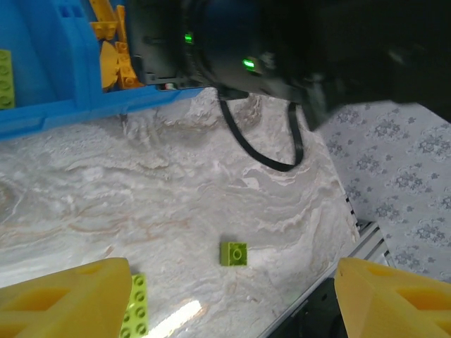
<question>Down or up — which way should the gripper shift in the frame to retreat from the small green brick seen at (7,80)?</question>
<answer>Down.</answer>
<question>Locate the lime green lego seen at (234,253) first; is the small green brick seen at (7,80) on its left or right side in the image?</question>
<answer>Left.</answer>
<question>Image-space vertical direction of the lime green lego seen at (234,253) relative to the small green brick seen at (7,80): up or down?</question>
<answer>Down.</answer>
